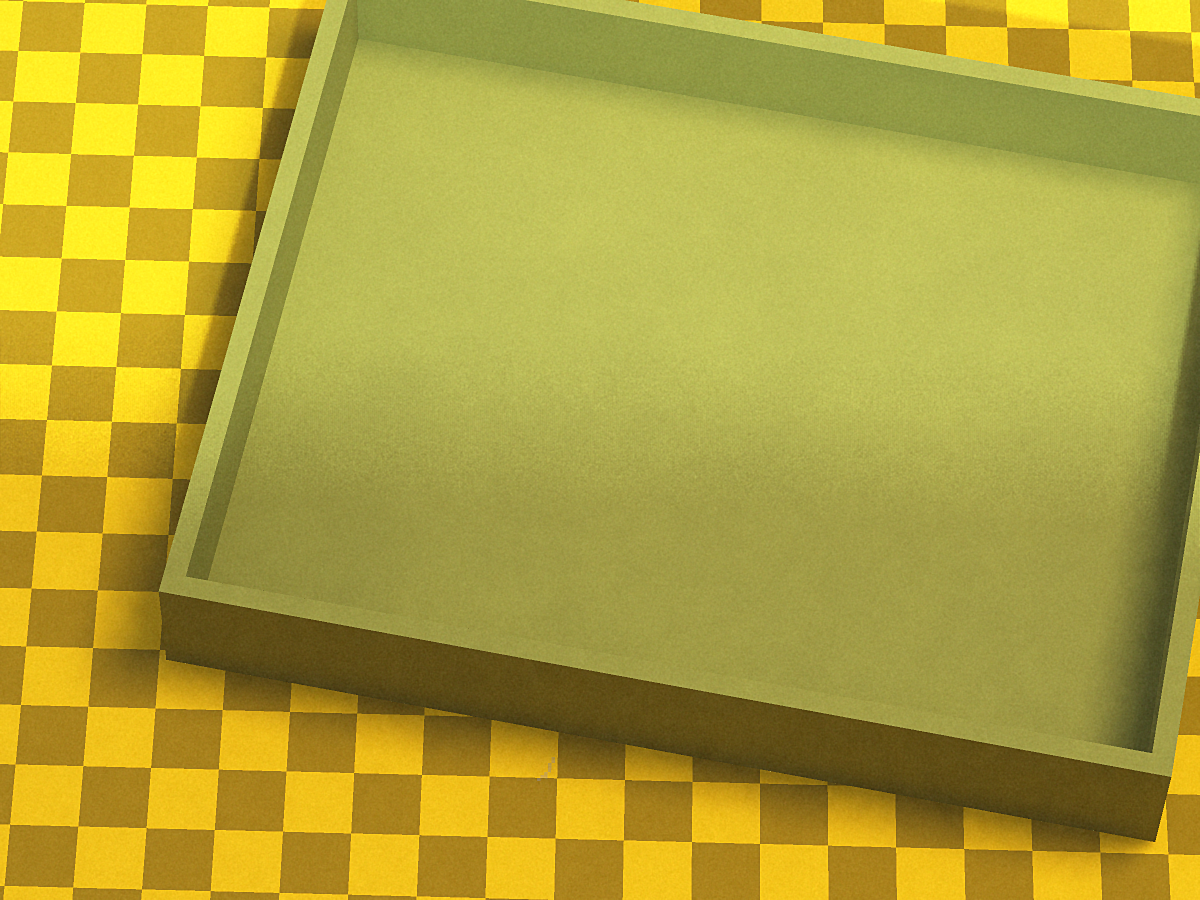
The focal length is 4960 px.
[INFO] depth at point (x=357, y=560): 94 centimeters
[INFO] point (x=841, y=128) distance to camera: 99 centimeters
[INFO] camera range to point (x=52, y=295): 97 centimeters
